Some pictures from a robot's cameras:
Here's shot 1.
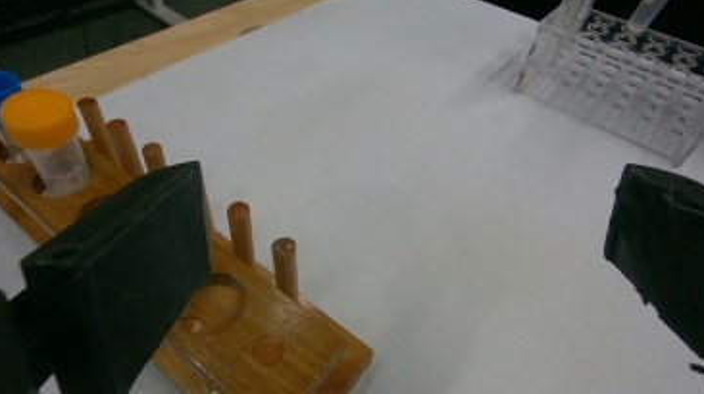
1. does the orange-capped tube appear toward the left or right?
left
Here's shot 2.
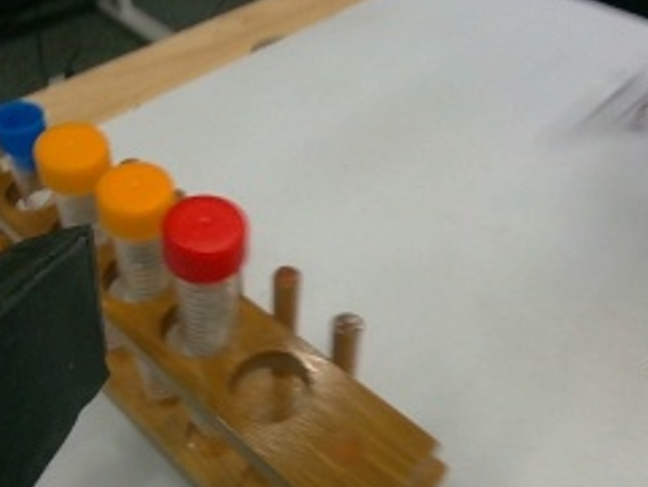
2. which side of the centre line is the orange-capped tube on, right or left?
left
